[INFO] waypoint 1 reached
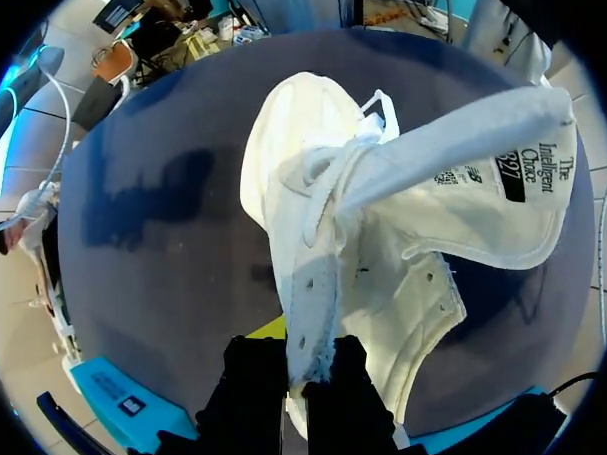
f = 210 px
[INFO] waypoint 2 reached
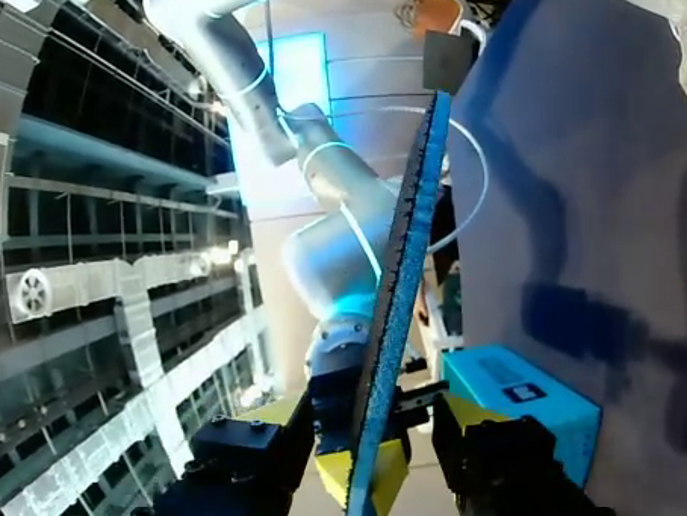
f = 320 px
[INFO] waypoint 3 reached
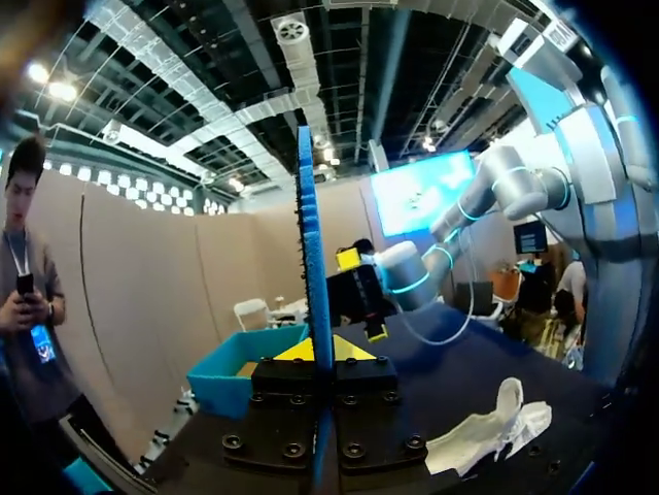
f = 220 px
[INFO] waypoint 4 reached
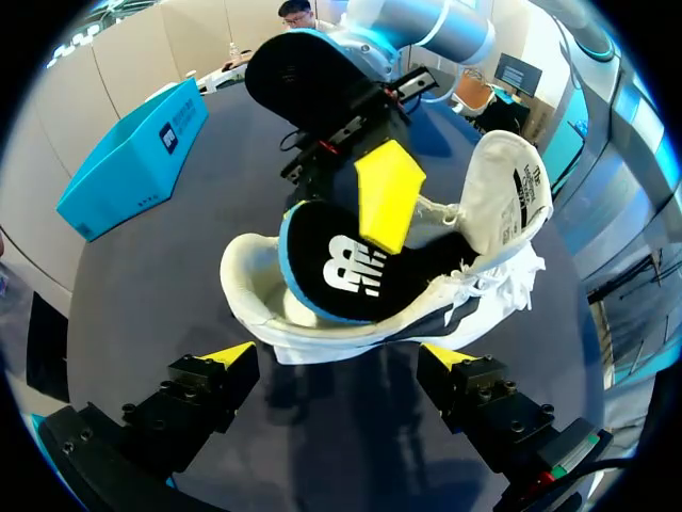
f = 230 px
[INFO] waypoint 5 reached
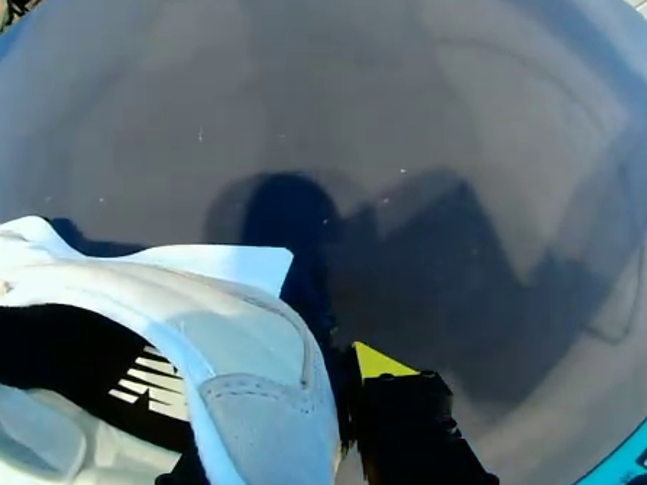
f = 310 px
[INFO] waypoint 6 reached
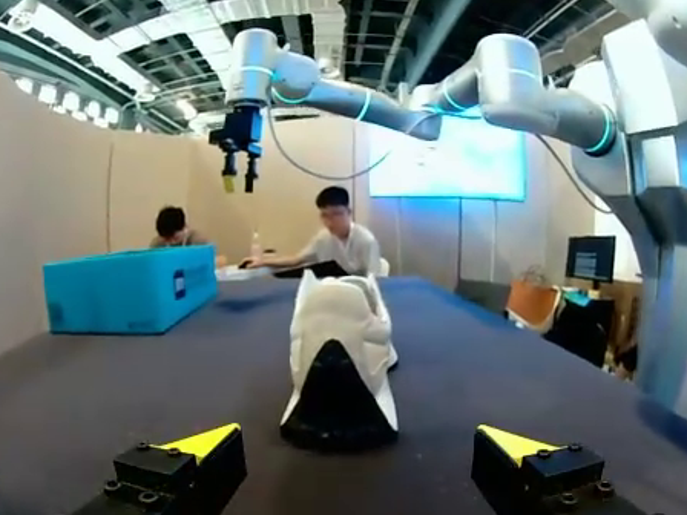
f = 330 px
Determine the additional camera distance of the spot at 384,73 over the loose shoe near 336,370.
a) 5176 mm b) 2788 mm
a)
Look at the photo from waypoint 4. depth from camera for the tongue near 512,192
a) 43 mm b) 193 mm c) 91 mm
c)
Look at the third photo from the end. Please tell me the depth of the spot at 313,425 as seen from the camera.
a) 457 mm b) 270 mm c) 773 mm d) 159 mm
d)
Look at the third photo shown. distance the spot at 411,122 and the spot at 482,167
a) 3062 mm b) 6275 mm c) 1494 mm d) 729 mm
b)
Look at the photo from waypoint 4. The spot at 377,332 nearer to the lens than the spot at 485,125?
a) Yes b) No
a)
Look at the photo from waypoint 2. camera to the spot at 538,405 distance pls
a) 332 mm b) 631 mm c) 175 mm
a)
